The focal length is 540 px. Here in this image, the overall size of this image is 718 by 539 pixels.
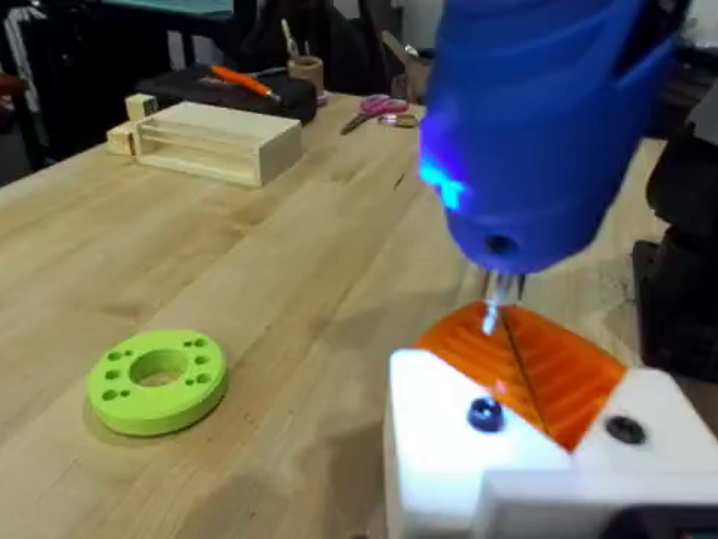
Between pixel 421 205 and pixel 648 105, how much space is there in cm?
54.3

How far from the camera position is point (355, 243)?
56.0cm

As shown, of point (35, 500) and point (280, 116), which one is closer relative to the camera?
point (35, 500)

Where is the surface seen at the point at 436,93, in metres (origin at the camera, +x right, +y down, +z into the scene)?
(0.015, -0.033, 0.104)

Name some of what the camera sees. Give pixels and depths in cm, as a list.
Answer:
- pale wooden box (207, 142): 68.3 cm
- screwdriver (534, 120): 9.4 cm
- lime-green round disc (157, 381): 38.1 cm

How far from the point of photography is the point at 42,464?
327 mm

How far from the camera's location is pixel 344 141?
812mm

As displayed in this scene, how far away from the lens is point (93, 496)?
310 mm

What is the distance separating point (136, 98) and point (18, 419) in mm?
533

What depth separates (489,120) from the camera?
0.317 feet

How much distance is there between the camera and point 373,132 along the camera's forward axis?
2.783 feet

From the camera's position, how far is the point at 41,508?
0.993 ft

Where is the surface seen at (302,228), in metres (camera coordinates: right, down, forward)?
(-0.060, -0.044, 0.585)

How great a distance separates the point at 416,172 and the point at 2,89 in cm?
121.9

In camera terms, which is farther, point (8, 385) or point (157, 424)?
point (8, 385)

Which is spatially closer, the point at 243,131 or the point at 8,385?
the point at 8,385

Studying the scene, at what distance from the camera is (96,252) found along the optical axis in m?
0.53

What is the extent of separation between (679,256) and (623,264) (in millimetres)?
104
